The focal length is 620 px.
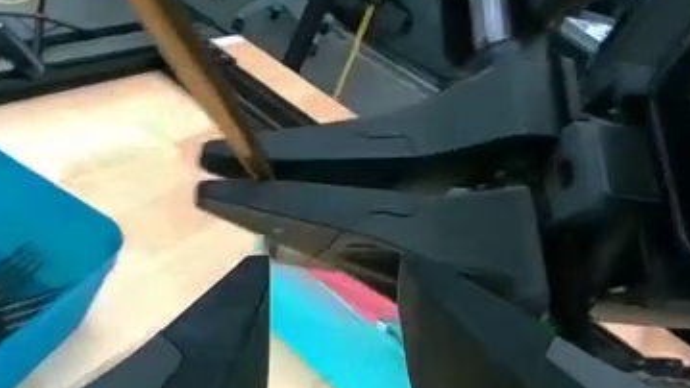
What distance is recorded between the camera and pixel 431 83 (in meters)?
3.496

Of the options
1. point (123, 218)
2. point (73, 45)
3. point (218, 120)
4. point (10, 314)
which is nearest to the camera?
point (218, 120)

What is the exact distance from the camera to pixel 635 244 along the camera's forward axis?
15.1 cm

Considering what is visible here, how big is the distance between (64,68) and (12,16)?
206.0 centimetres

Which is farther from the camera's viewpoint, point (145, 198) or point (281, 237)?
point (145, 198)

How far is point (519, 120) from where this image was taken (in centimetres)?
15.3

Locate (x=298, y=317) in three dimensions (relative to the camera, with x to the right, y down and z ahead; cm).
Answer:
(-3.1, 7.9, 40.2)

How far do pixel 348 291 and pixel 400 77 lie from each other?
3.093 m

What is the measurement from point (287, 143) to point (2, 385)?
23.0cm

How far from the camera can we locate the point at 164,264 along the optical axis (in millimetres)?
427

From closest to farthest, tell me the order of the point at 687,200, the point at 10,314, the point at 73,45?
the point at 687,200
the point at 10,314
the point at 73,45

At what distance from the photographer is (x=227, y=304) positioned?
0.082 m

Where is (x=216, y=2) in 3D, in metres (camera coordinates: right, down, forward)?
(-0.677, -1.001, 3.169)

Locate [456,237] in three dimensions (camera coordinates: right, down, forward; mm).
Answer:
(25, 10, 147)

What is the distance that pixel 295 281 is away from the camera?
394 millimetres

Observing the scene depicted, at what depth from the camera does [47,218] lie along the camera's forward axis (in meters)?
0.350

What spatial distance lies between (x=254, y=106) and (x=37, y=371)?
36.5cm

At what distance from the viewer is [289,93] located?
27.90 inches

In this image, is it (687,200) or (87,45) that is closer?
(687,200)

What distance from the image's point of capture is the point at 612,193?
14.3cm

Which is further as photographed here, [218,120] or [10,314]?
[10,314]

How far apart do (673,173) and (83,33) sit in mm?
2562

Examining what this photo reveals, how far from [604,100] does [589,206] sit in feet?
0.110
